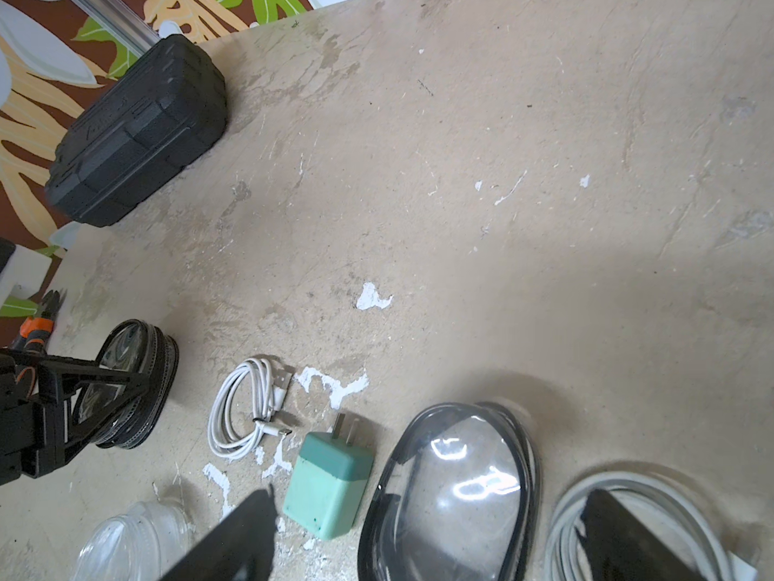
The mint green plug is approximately 4.4 centimetres in width.
